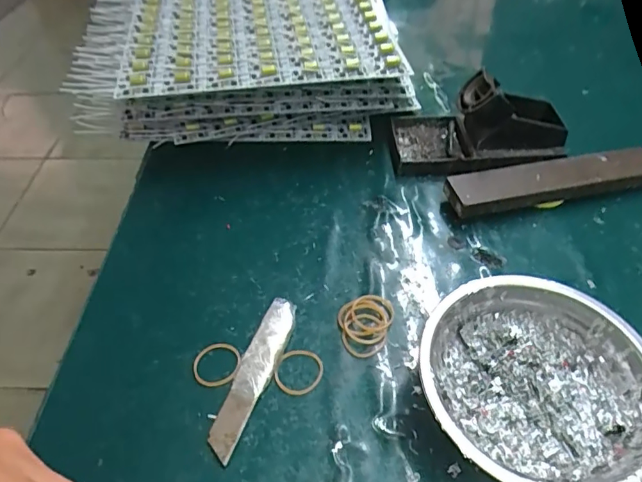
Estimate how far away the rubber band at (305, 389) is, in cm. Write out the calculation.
Edge pixels: (274, 373), (323, 372)
Real size: about 3.1 cm
Apparent size = sqrt((323 - 274)^2 + (373 - 372)^2) = 49 px
Focal length: about 490 px
Distance = focal length * real size / apparent size = 490 * 3.1 / 49 = 31.0 cm
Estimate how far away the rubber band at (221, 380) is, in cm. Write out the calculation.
Edge pixels: (192, 365), (239, 365)
Real size: about 3.0 cm
Apparent size = 239 - 192 = 47 px
Distance = focal length * real size / apparent size = 490 * 3.0 / 47 = 31.3 cm
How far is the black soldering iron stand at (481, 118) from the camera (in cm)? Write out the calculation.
Edge pixels: (389, 150), (562, 121)
Real size: about 15.6 cm
Apparent size = sqrt((562 - 389)^2 + (150 - 121)^2) = 175 px
Distance = focal length * real size / apparent size = 490 * 15.6 / 175 = 43.7 cm
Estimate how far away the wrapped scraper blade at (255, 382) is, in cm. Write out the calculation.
Edge pixels: (288, 300), (216, 456)
Real size: about 10.6 cm
Apparent size = sqrt((288 - 216)^2 + (456 - 300)^2) = 172 px
Distance = focal length * real size / apparent size = 490 * 10.6 / 172 = 30.2 cm
